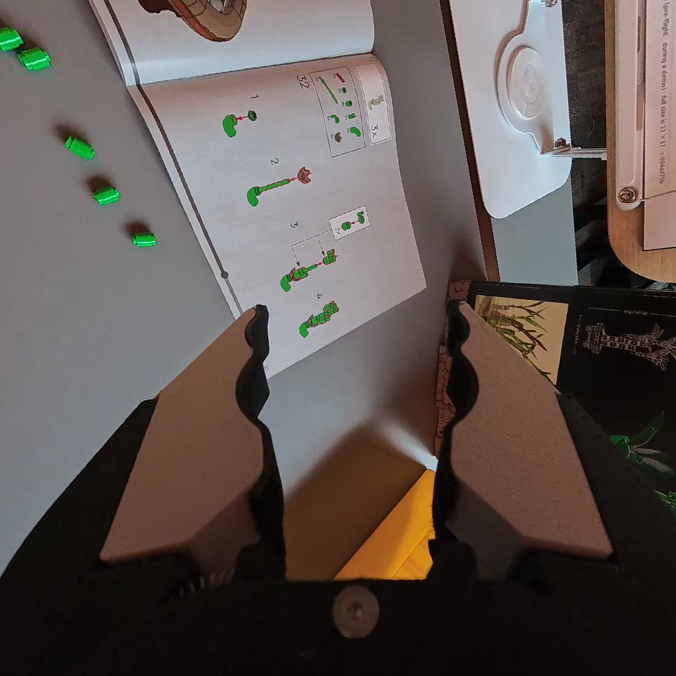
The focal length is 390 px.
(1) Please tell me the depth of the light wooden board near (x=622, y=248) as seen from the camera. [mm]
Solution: 295 mm.
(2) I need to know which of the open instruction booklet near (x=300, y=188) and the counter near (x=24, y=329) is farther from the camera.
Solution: The open instruction booklet.
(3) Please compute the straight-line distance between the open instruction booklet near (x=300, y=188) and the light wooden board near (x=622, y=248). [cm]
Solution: 26 cm.
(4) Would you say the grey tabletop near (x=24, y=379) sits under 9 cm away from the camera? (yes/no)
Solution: No.
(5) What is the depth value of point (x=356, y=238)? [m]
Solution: 0.32 m.
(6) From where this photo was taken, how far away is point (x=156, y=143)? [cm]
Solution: 23 cm.
